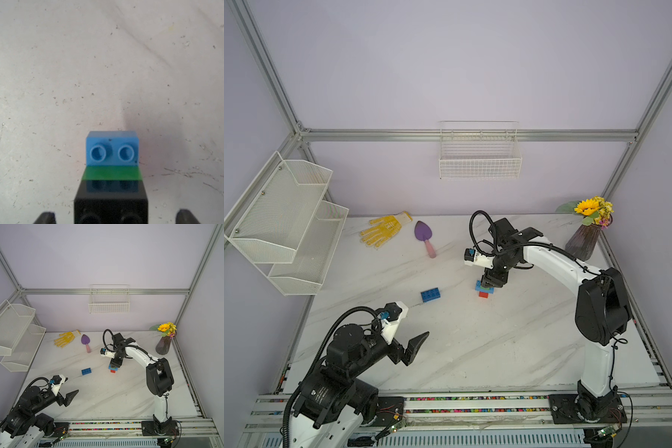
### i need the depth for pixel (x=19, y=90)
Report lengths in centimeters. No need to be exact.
around 19 cm

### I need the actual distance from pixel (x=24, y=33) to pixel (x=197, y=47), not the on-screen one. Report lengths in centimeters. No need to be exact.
around 15 cm

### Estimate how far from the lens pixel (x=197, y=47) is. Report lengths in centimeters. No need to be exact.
around 18 cm

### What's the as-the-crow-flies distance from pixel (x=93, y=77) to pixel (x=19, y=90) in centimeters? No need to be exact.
around 6 cm

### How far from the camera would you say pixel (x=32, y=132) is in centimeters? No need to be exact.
around 19 cm

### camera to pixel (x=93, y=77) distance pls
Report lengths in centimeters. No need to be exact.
around 18 cm

